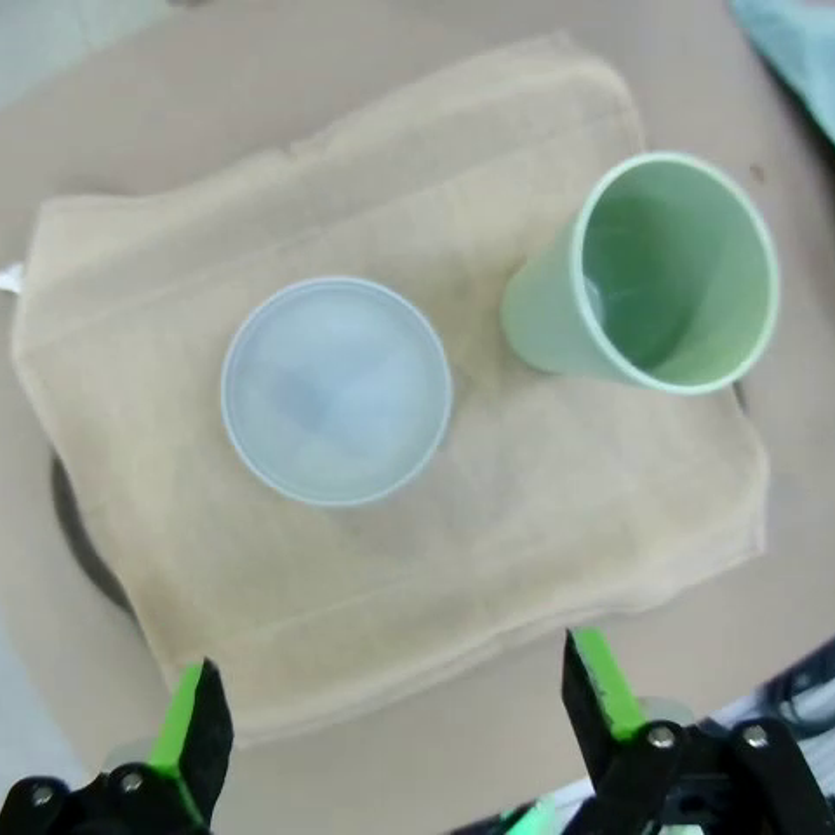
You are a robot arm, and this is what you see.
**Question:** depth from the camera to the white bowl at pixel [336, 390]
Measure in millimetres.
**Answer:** Somewhere near 337 millimetres.

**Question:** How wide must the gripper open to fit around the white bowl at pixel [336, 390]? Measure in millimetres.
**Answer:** Approximately 122 millimetres.

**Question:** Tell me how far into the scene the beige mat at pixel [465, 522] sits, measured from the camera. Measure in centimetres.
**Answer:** The depth is 37.6 centimetres.

